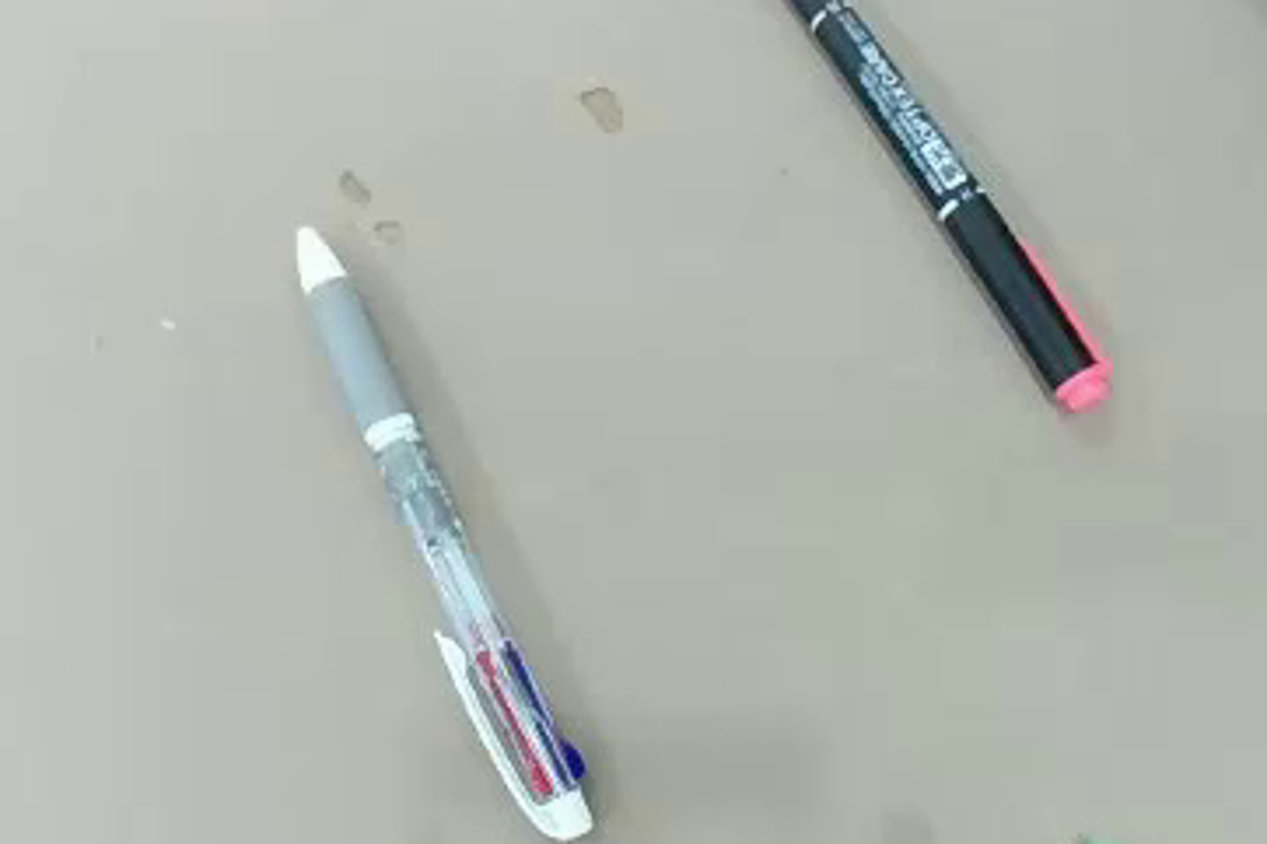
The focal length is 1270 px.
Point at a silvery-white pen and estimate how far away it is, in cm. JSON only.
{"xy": [435, 541], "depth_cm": 25.4}
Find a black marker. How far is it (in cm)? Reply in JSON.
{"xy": [922, 152], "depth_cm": 24.8}
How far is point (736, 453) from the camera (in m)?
0.254
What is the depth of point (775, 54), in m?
0.262
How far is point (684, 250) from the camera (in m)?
0.260
